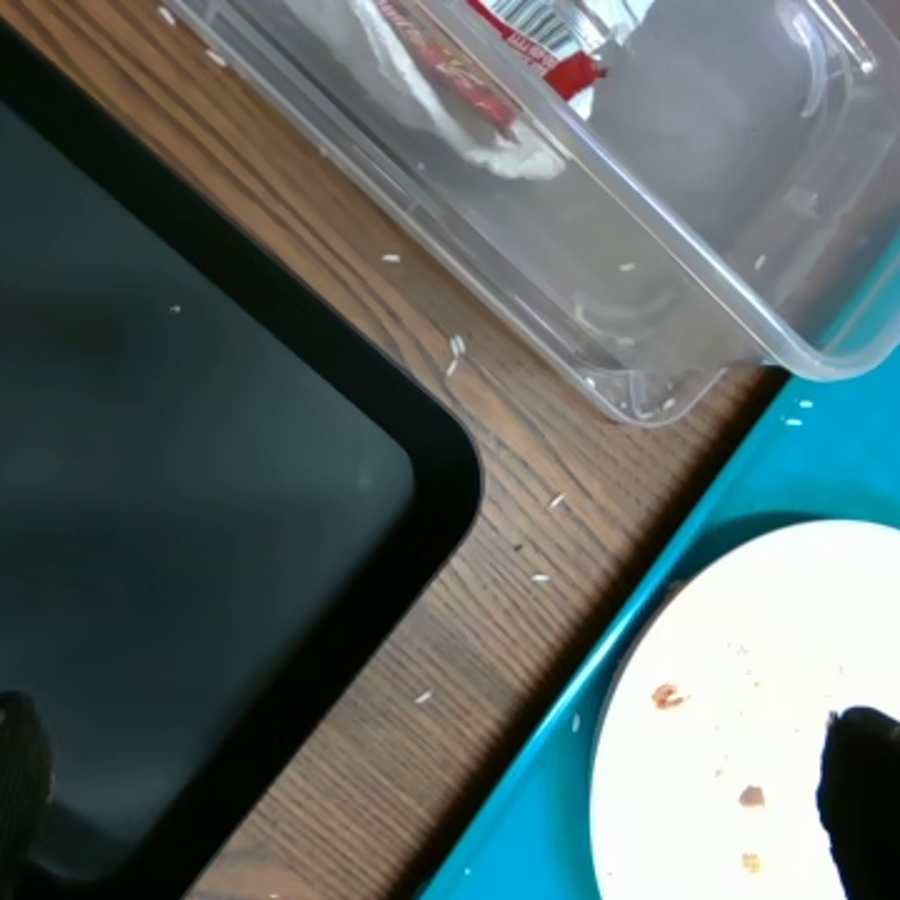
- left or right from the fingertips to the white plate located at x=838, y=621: Right.
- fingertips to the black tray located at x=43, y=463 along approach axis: 5.6 in.
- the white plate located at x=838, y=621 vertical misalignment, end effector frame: Down: 4.6 in.
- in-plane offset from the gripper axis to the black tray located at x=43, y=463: Left: 4.6 in, down: 1.4 in.
